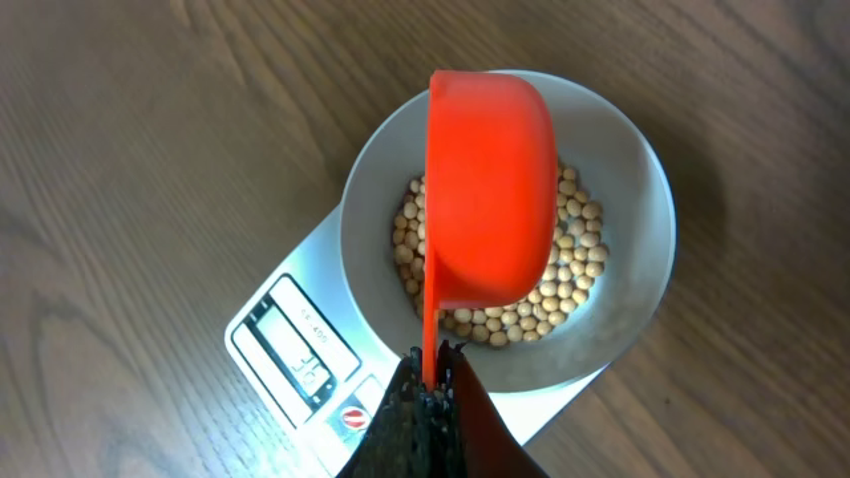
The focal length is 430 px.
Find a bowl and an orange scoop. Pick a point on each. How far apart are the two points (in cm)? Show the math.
Bowl: pixel (603, 146), depth ≈ 16.4 cm
Orange scoop: pixel (492, 167), depth ≈ 9.4 cm
Difference across the image ≈ 5.8 cm
Depth difference = 16.4 - 9.4 = 7.0 cm
Distance = sqrt(difference across the image^2 + depth difference^2) = sqrt(5.8^2 + 7.0^2) = 9.1 cm
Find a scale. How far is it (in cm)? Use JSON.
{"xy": [316, 364], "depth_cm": 23.0}
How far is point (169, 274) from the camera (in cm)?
28.2
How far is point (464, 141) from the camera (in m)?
0.09
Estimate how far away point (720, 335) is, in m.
0.21
